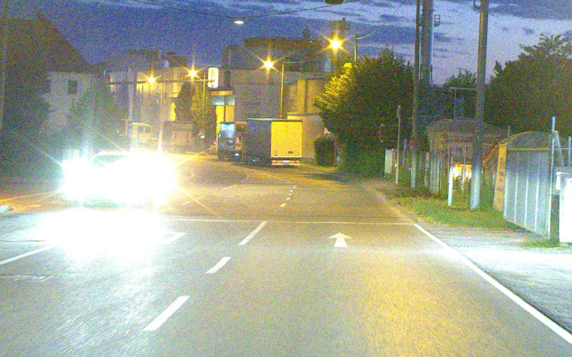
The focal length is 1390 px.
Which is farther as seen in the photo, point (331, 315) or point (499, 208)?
point (499, 208)

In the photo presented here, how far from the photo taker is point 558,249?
82.7 ft

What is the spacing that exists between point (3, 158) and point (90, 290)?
53040 millimetres

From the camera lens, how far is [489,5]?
1452 inches

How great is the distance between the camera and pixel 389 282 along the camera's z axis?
57.0ft

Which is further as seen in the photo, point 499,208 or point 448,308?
point 499,208

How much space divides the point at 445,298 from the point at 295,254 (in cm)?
690

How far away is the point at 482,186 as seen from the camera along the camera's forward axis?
43183 millimetres

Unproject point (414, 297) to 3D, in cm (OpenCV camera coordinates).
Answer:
(144, 133, 1567)

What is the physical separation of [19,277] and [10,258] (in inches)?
120

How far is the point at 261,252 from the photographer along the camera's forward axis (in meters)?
22.3

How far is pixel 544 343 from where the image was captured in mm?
11824

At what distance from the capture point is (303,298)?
50.5ft

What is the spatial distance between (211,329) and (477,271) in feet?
25.9

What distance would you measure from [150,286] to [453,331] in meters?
4.85

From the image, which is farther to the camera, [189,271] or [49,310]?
[189,271]

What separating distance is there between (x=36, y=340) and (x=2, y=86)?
214 feet

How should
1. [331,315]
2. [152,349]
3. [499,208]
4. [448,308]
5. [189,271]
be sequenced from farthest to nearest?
[499,208], [189,271], [448,308], [331,315], [152,349]

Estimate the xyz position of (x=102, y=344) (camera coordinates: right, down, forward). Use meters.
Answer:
(-1.49, 1.34, 11.37)

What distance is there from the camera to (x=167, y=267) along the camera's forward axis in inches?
758

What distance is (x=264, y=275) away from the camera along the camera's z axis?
18224mm

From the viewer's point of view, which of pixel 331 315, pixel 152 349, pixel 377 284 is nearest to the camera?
pixel 152 349

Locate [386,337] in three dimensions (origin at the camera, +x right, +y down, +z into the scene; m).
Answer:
(0.86, 1.36, 11.96)
